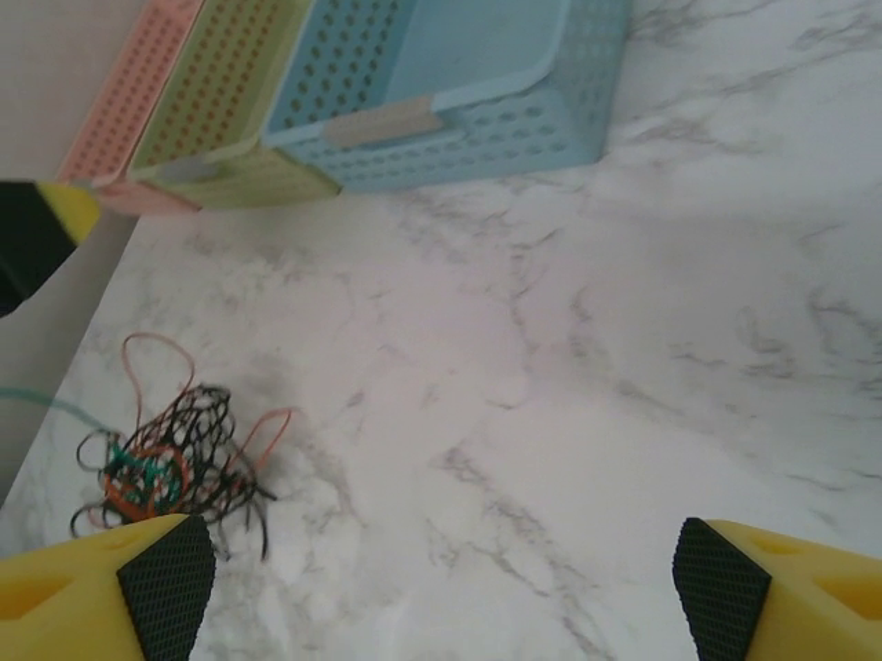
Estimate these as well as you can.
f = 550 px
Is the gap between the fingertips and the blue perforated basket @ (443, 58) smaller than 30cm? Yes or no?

No.

